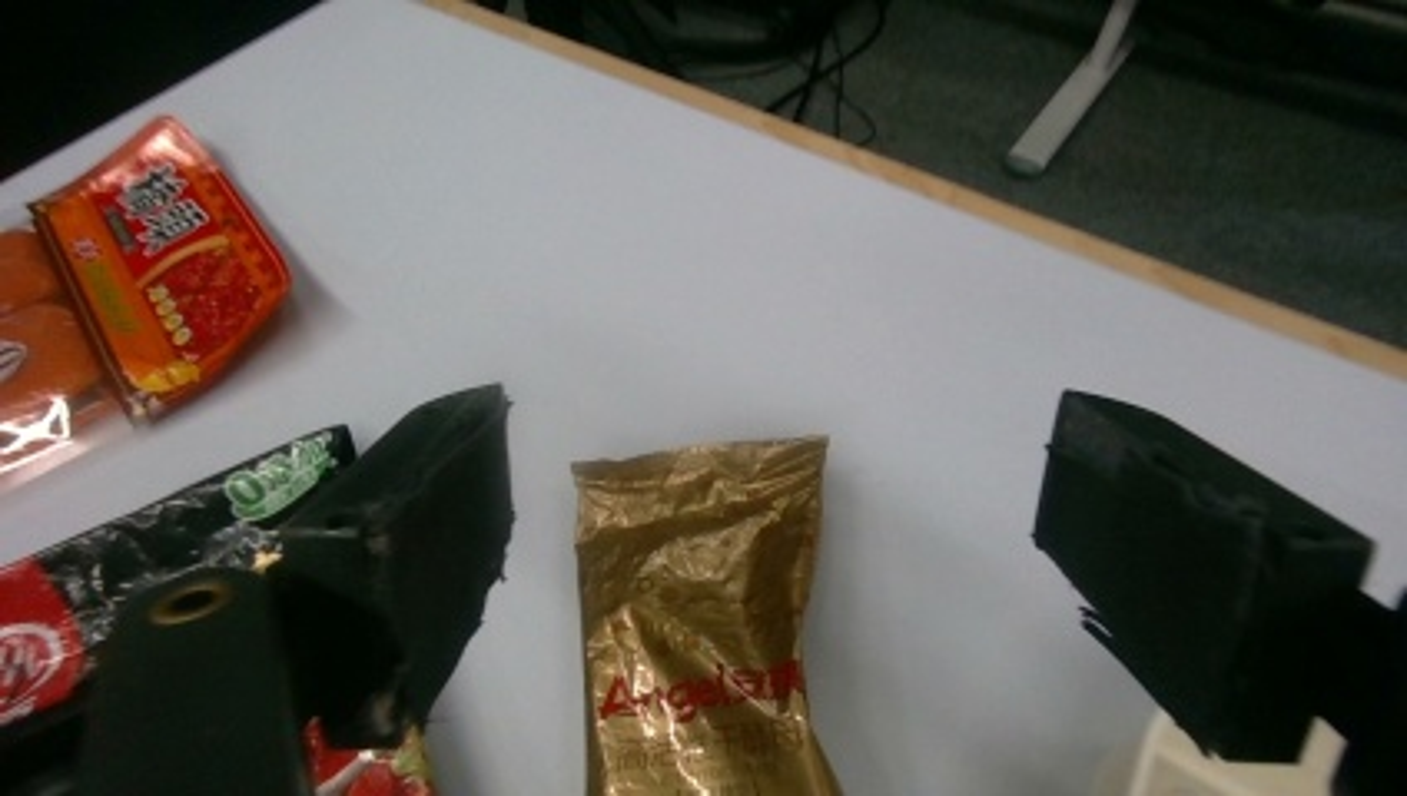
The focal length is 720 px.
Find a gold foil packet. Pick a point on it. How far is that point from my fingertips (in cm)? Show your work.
Where the fingertips would meet: at (758, 439), depth ≈ 11.2 cm
Gold foil packet: at (695, 515), depth ≈ 24.9 cm
Ahead = object depth - fingertip depth = 24.9 - 11.2 = 13.7 cm
Right of the fingertips ≈ -1.1 cm
Down from the fingertips ≈ 3.4 cm
Total distance = √(ahead² + right² + down²) = √(13.7² + (-1.1)² + 3.4²) = 14.2 cm
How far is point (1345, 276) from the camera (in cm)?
116.4
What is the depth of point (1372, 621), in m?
0.061
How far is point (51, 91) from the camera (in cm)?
72.9
